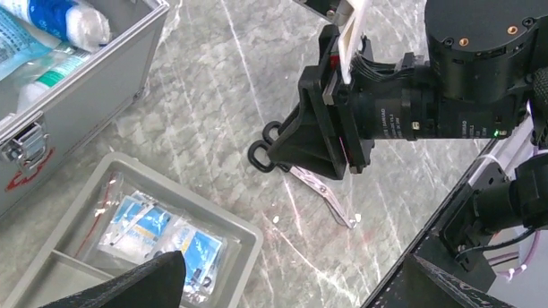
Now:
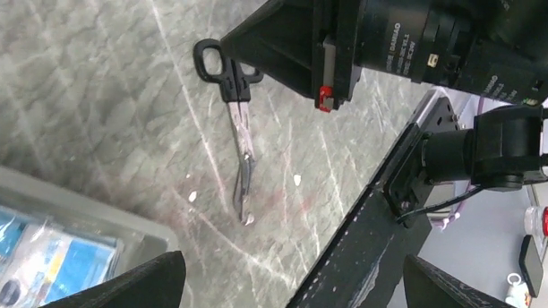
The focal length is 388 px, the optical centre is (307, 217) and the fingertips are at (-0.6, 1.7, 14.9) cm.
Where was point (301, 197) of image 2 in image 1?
[362, 231]
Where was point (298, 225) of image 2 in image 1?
[360, 253]
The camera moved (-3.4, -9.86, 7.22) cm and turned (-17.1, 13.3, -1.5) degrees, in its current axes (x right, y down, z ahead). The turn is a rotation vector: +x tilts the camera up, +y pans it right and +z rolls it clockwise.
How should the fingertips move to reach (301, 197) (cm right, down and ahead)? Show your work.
Same point in image 1: (362, 231)
Lens distortion: small
Corrected for the turn = (362, 231) rotated by (17.1, -13.3, 1.5) degrees = (272, 113)
Disparity in y = 113 - 197 = -84 px
Pixels from centre = 113 - 217 = -104 px
Depth = (focal length · move down - pixels from centre · move ahead) / disparity = (388 · (-9.86) - (-104) · 7.22) / (-84) = (-3825.68 - (-750.88)) / (-84) = -3074.8 / (-84) = 36.6 cm
Right of the camera = (x - centre x) · depth / focal length = (301 - 307) · 36.6 / 388 = -0.6 cm
Down from the camera = (y - centre y) · depth / focal length = (197 - 217) · 36.6 / 388 = -1.9 cm
From the fingertips = (right, down, depth) - fingertips = (-0.6, -1.9, 36.6) - (-0.6, 1.7, 14.9) = (0.0, -3.6, 21.7) cm
Between the fingers? no
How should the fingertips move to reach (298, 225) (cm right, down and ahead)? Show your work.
Same point in image 1: (360, 253)
Lens distortion: small
Corrected for the turn = (360, 253) rotated by (17.1, -13.3, 1.5) degrees = (270, 136)
Disparity in y = 136 - 225 = -89 px
Pixels from centre = 136 - 217 = -81 px
Depth = (focal length · move down - pixels from centre · move ahead) / disparity = (388 · (-9.86) - (-81) · 7.22) / (-89) = (-3825.68 - (-584.82)) / (-89) = -3240.86 / (-89) = 36.4 cm
Right of the camera = (x - centre x) · depth / focal length = (298 - 307) · 36.4 / 388 = -0.8 cm
Down from the camera = (y - centre y) · depth / focal length = (225 - 217) · 36.4 / 388 = 0.8 cm
From the fingertips = (right, down, depth) - fingertips = (-0.8, 0.8, 36.4) - (-0.6, 1.7, 14.9) = (-0.2, -0.9, 21.5) cm
Between the fingers? no
